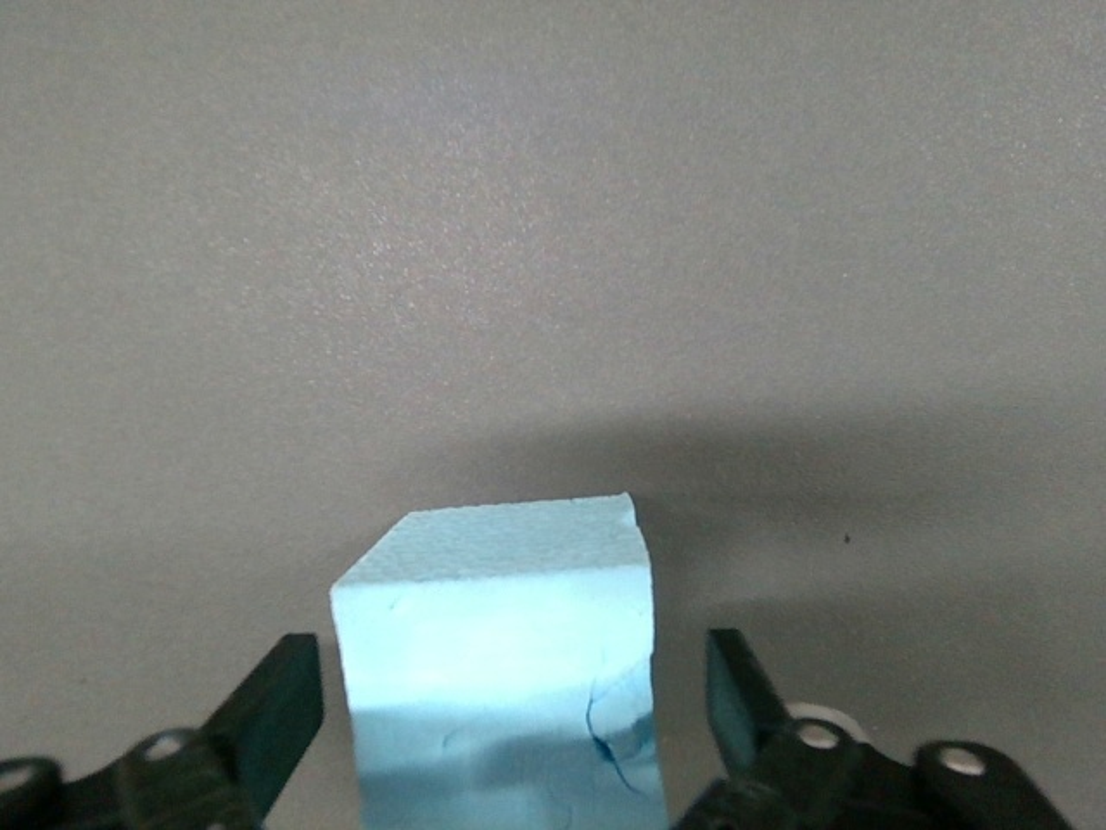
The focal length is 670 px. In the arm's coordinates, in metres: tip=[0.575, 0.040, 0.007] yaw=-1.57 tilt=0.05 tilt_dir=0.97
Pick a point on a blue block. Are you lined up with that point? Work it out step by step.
Blue block: pixel (502, 676)
Going straight down, the gripper lands at: (516, 675)
Offset right in the image ~ 0.003 m
Offset up in the image ~ 0.021 m
Image right, in the arm's axes = (cos(yaw), sin(yaw)) = (cos(-1.57), sin(-1.57)) = (0.001, -1.000)
Image up, in the arm's axes = (-sin(yaw), cos(yaw)) = (1.000, 0.001)
Move = offset right * image right + offset up * image up = 0.003 * (0.001, -1.000) + 0.021 * (1.000, 0.001) = (0.021, -0.003) m
Target = tip + move = (0.575, 0.040) + (0.021, -0.003) = (0.596, 0.037) m
Length of the move = sqrt(0.021**2 + (-0.003)**2) = 0.021 m
Lined up (within 0.02 m)? 0.021 >= 0.02, so no
